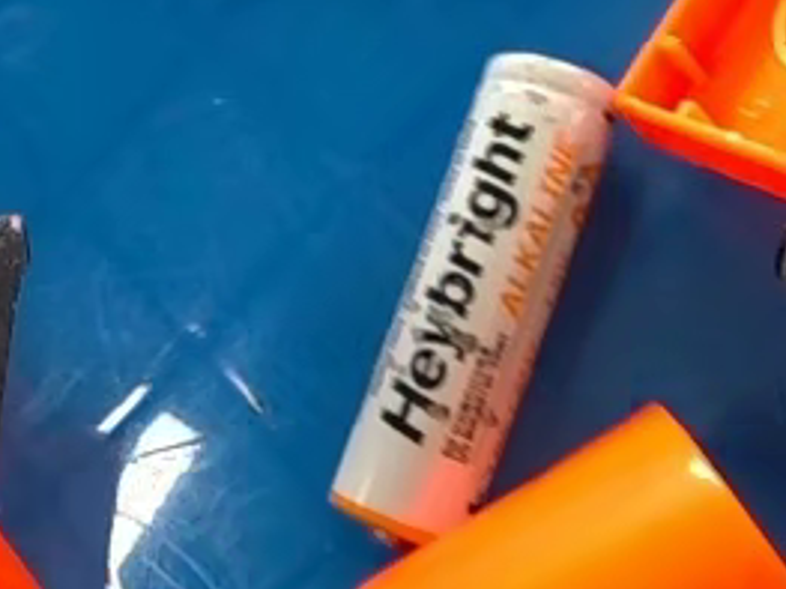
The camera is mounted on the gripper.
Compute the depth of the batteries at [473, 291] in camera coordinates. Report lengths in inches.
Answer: around 4.8 in
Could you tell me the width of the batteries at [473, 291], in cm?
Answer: around 1.4 cm
